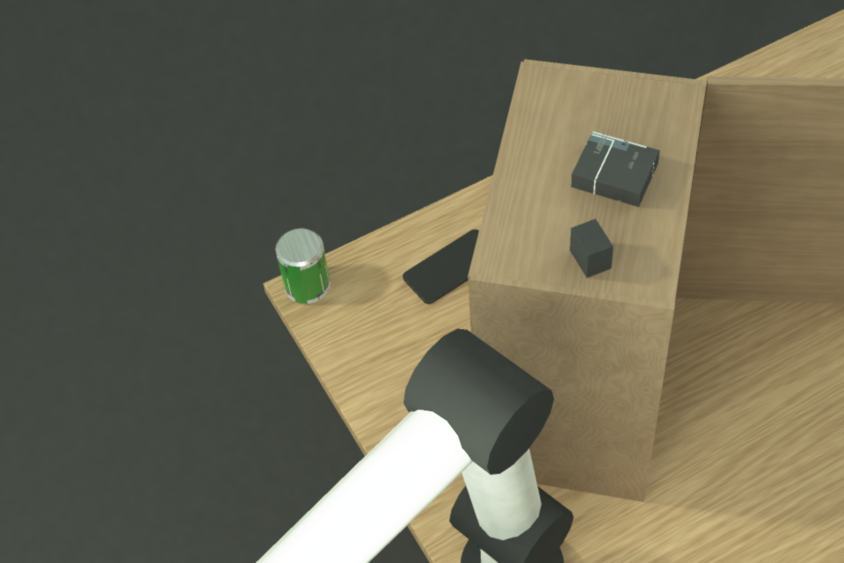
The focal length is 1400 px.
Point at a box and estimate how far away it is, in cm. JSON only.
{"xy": [614, 169], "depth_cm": 170.1}
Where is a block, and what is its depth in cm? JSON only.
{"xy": [591, 248], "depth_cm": 161.2}
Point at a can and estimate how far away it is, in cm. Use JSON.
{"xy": [303, 266], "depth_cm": 215.5}
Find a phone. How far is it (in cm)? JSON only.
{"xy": [442, 269], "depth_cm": 225.6}
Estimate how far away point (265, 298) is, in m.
3.27
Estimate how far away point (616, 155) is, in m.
1.71
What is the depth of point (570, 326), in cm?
168.4
